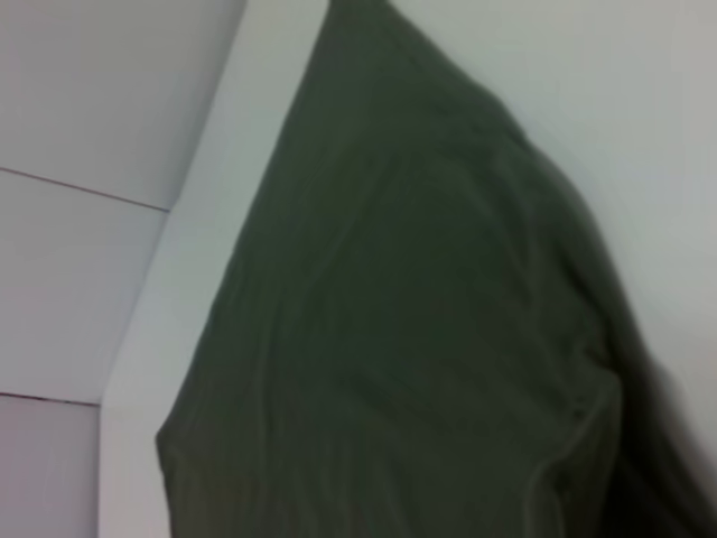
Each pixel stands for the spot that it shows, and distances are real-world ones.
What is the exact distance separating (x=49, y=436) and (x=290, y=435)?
76.7 centimetres

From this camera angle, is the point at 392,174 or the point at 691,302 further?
the point at 392,174

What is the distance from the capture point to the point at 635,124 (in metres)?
0.260

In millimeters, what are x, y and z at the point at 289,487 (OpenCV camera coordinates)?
(-50, 143, 452)

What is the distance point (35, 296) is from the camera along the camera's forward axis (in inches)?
38.98

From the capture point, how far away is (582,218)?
0.276 metres

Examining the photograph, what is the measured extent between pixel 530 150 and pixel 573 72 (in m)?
0.037

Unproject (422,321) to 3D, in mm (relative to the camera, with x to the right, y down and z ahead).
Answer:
(30, 26, 350)

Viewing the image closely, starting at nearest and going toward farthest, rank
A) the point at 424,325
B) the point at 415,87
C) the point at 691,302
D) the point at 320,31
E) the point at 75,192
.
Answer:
1. the point at 691,302
2. the point at 424,325
3. the point at 415,87
4. the point at 320,31
5. the point at 75,192

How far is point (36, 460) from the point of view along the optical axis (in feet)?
3.401

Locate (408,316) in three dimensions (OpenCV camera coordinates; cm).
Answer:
(2.3, 2.4, 36.3)

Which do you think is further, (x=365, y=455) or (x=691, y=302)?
(x=365, y=455)

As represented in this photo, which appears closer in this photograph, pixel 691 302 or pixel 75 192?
pixel 691 302

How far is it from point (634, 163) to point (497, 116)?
89mm

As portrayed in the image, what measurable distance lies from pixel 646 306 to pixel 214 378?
0.476 meters

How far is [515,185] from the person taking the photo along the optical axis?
30.1cm

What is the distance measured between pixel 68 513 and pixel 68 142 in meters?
0.539

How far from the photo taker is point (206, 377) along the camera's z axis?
2.175ft

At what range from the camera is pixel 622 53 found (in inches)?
10.74

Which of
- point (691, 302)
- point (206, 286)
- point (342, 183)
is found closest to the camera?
point (691, 302)

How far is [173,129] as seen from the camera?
88.6cm

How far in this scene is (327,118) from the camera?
518mm

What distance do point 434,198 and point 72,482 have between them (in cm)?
90.5
